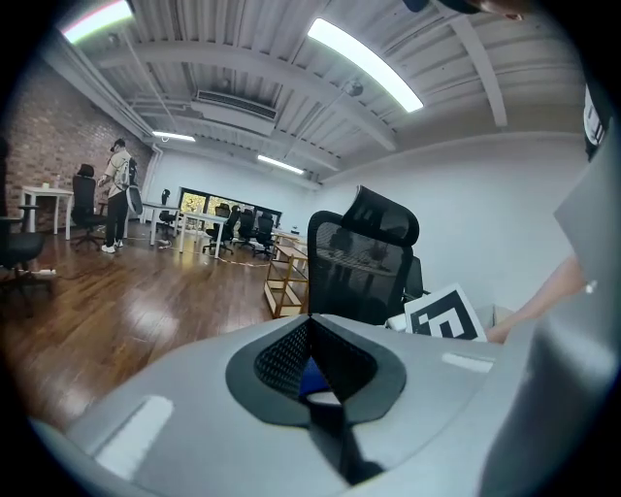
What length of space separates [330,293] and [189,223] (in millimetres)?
5028

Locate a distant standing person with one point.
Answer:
(118,188)

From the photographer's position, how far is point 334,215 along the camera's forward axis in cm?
50.3

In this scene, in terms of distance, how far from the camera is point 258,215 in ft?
14.953

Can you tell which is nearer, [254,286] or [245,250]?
[254,286]

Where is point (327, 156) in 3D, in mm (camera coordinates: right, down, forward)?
(419, -2229, 3407)

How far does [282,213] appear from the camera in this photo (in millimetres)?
4837

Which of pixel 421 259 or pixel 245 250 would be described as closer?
pixel 421 259

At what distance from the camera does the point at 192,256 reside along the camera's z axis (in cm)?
221.1

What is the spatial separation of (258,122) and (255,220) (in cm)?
290.4

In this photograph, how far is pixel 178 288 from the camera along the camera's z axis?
1.249 meters

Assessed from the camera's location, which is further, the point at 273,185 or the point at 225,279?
the point at 273,185

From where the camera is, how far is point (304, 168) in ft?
14.685

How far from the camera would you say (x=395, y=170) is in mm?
2250

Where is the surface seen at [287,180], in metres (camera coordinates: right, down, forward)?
(-0.749, -2.062, 4.465)

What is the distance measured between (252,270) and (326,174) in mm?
3466

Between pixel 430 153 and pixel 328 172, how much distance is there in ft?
9.518

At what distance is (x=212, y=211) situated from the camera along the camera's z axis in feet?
13.275
